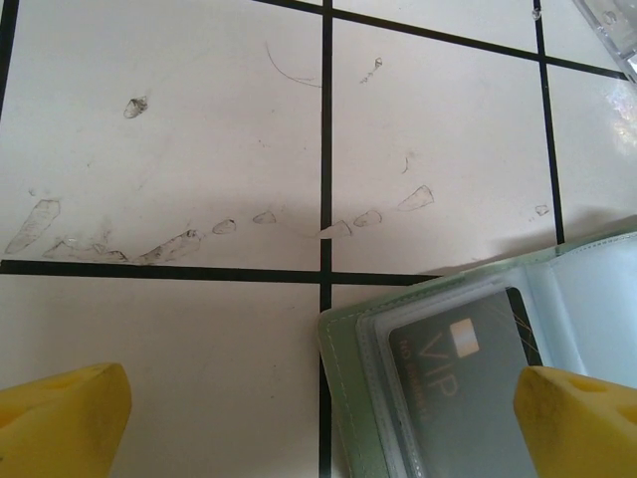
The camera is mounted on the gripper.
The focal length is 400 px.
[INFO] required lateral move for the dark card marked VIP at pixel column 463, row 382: right
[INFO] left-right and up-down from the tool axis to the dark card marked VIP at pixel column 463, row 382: 0.046 m right and 0.025 m down
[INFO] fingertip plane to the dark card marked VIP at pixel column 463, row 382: 0.025 m
